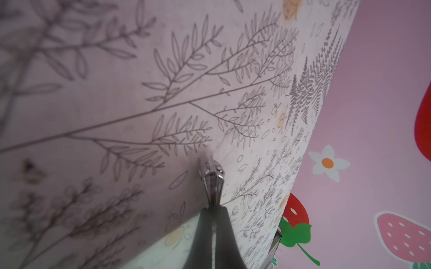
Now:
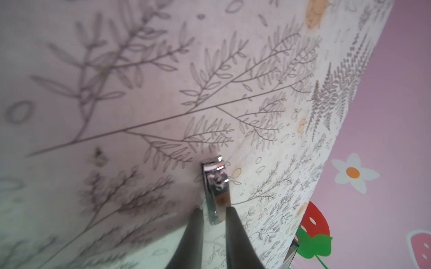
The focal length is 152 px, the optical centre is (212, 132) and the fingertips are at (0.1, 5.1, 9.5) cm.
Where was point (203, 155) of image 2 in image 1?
[177, 157]
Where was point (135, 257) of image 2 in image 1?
out of view
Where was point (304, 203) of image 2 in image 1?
[286, 196]
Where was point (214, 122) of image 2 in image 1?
[189, 120]
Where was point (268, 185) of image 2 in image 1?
[251, 182]
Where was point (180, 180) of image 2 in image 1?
[151, 188]
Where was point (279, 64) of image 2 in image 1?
[257, 56]
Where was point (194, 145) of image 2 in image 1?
[166, 147]
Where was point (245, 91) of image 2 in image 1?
[222, 85]
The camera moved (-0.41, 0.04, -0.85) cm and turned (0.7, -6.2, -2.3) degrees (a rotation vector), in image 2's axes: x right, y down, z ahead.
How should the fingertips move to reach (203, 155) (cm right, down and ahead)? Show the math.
Same point in image 1: (177, 157)
Lens distortion: small
With the camera's turn undone = (177, 157) rotated by (-0.7, 6.2, 2.3) degrees = (193, 157)
Shift in x = 193 - 203 = -10 px
Pixels from centre = 193 - 212 = -19 px
Depth = (focal length * move right - pixels from centre * move ahead) / shift = (152 * (-0.41) - (-19) * (-0.85)) / (-10) = (-62.32 - 16.15) / (-10) = -78.47 / (-10) = 7.8 cm
Right of the camera = (x - centre x) * depth / focal length = (203 - 212) * 7.8 / 152 = -0.5 cm
Down from the camera = (y - centre y) * depth / focal length = (155 - 132) * 7.8 / 152 = 1.2 cm
Offset = (right, down, depth) - fingertips = (-0.5, 1.2, 7.8) - (0.1, 5.1, 9.5) = (-0.6, -3.9, -1.7) cm
Between the fingers? no
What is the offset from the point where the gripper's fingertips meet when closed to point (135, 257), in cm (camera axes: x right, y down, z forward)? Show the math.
Same point in image 1: out of view, so can't triangulate
Estimated depth ≈ 8.2 cm
Right of the camera ≈ -4.2 cm
Down from the camera ≈ 6.3 cm
Offset = (right, down, depth) - fingertips = (-4.2, 6.3, 8.2) - (0.1, 5.1, 9.5) = (-4.3, 1.2, -1.3) cm
Between the fingers? maybe
